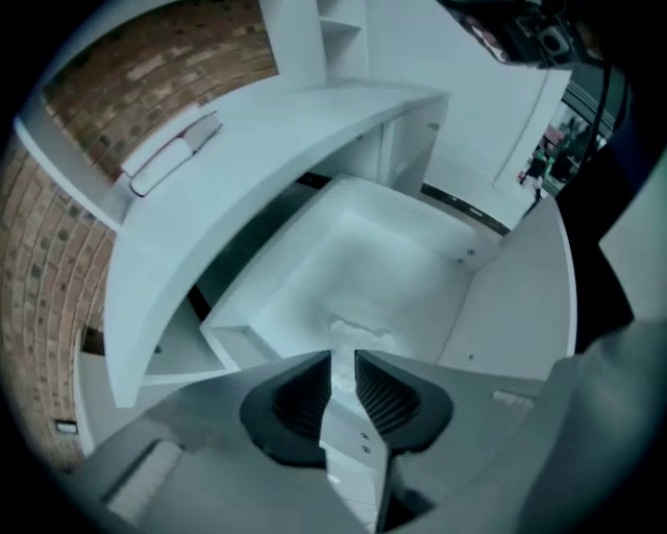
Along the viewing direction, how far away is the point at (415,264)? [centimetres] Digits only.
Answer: 25.2
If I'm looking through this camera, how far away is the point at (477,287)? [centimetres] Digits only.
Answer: 19.5
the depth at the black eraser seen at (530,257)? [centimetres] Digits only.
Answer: not in view
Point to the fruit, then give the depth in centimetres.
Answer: fruit not found
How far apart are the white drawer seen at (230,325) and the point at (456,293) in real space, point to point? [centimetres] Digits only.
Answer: 35.9
